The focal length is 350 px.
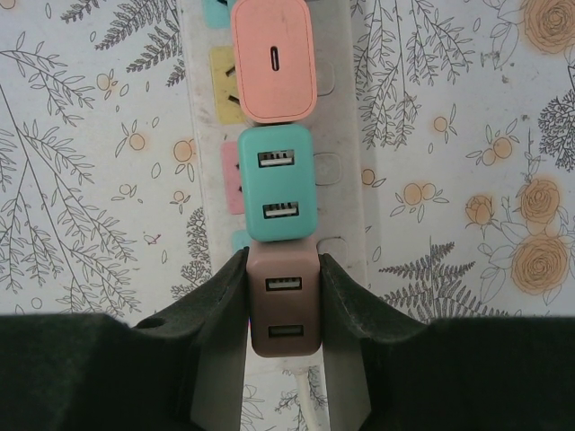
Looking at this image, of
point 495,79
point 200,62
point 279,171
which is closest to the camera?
point 279,171

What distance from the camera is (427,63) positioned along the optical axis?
19.7 cm

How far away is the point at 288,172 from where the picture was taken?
0.399ft

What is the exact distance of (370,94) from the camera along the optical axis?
0.197m

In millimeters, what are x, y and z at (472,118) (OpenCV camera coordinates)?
(107, -56, 205)

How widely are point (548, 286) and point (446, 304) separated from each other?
7.0 centimetres

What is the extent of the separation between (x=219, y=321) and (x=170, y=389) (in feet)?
0.082

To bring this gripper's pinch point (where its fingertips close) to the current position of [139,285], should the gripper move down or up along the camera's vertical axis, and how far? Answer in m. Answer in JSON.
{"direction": "down", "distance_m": 0.021}

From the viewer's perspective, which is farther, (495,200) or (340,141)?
(495,200)

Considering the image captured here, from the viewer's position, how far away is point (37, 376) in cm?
3.1

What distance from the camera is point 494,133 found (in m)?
0.208

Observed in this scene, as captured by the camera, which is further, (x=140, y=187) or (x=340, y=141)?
(x=140, y=187)

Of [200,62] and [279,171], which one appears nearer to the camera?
[279,171]

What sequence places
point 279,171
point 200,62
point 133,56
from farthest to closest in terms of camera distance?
point 133,56
point 200,62
point 279,171

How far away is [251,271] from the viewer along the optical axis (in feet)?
0.392

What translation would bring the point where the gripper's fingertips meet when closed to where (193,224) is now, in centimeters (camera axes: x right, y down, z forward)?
(-5.2, -1.3, 4.9)

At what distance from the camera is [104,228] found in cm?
19.3

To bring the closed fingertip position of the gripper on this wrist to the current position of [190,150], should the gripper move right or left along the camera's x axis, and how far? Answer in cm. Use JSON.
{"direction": "left", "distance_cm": 5.2}

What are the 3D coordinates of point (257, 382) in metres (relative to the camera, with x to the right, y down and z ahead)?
(-0.020, 0.104, 0.217)

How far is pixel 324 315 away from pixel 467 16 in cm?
19.2

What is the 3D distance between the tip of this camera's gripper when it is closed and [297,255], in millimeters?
30

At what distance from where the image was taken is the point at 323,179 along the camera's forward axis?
171mm

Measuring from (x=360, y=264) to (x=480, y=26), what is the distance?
15.1 centimetres

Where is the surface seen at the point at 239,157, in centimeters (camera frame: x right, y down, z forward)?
(-1.7, -1.9, 12.2)

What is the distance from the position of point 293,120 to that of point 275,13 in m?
0.035

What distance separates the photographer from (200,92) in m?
0.159
